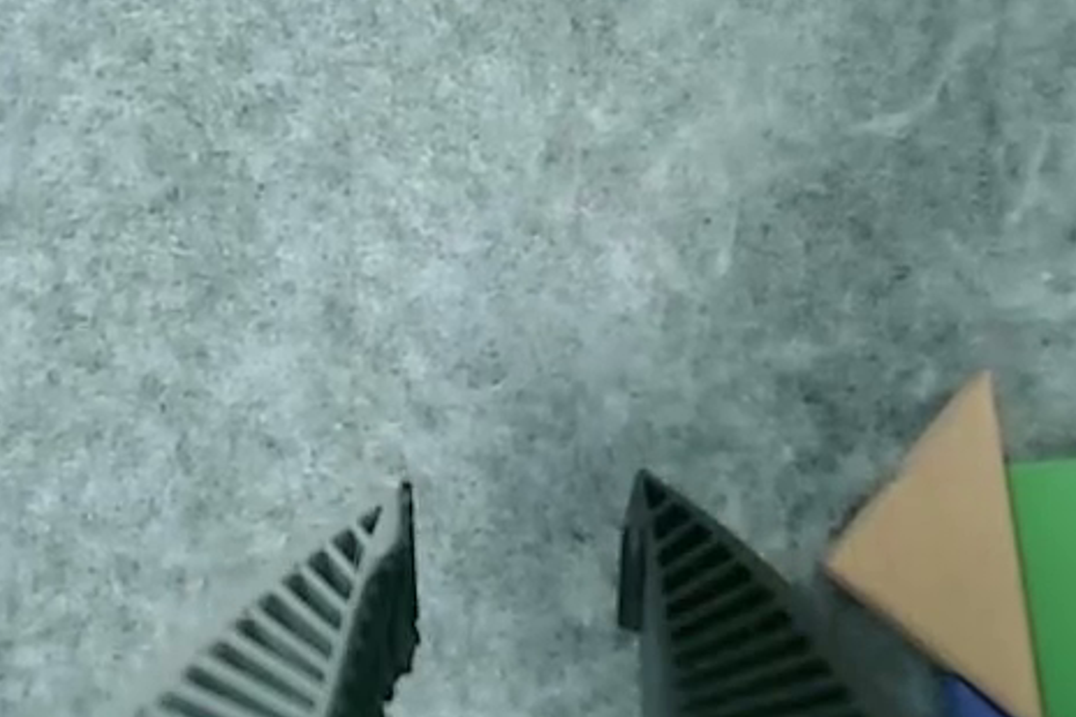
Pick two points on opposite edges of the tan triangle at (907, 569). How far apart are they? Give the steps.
Real size ≈ 2.3 cm
Opposite edges: (840, 580), (1016, 553)
Size in pixels = √((1016 - 840)² + (580 - 553)²) = 178 px
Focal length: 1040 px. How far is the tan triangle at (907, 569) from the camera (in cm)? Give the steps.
Distance = focal length × real size / size in pixels = 1040 × 2.3 / 178 = 13.4 cm
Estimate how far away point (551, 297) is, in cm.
16.1
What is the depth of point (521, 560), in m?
0.15
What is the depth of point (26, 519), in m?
0.16
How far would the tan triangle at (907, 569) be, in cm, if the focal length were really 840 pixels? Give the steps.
Distance = focal length × real size / size in pixels = 840 × 2.3 / 178 = 10.9 cm
